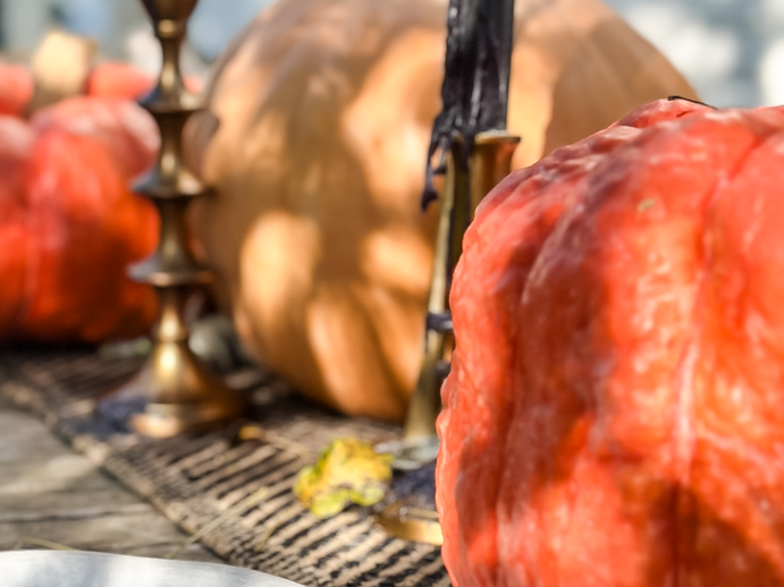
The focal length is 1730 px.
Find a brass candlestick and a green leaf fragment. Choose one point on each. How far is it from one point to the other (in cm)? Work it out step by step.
Brass candlestick: pixel (173, 194), depth: about 81.3 cm
Green leaf fragment: pixel (344, 477), depth: about 70.4 cm
Offset in the image plane: about 14.3 cm
Depth offset = 81.3 - 70.4 = 10.9 cm
Total distance = sqrt(offset in the image plane^2 + depth offset^2) = sqrt(14.3^2 + 10.9^2) = 18.0 cm
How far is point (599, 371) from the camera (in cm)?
50.2
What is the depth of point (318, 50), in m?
0.81
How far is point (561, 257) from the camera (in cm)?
51.1
